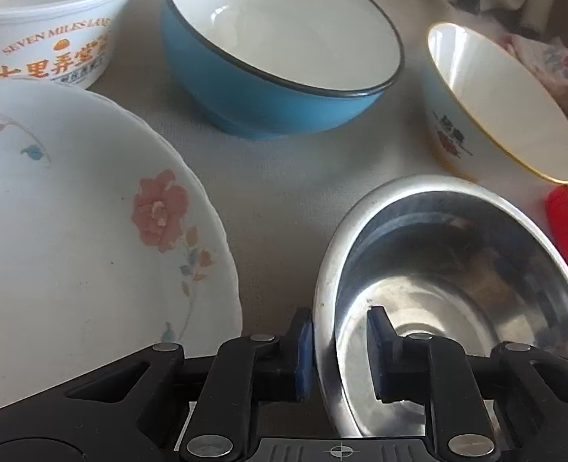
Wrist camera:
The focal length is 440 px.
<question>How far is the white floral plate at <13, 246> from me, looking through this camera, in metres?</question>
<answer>0.163 metres</answer>
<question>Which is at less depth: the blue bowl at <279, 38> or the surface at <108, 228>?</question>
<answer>the surface at <108, 228></answer>
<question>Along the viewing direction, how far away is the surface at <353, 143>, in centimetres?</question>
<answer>27.5 centimetres</answer>
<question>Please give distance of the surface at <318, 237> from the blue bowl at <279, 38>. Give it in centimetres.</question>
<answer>12.6 centimetres</answer>
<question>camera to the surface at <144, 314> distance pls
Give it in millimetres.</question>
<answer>173 millimetres</answer>
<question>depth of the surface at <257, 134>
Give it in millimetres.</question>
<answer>234 millimetres</answer>
